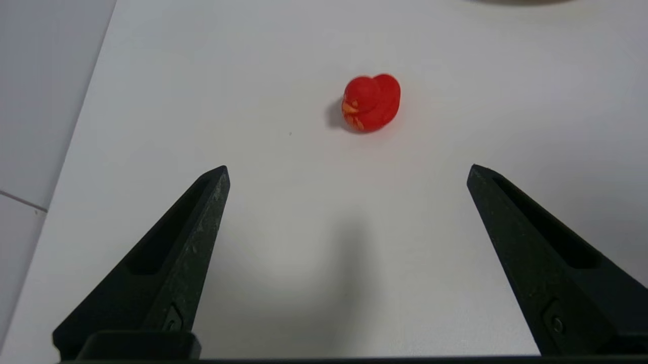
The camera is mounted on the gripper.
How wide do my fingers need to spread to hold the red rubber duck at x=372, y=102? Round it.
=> I'd estimate 2 in.
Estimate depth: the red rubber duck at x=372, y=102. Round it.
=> Estimated at 9 in.
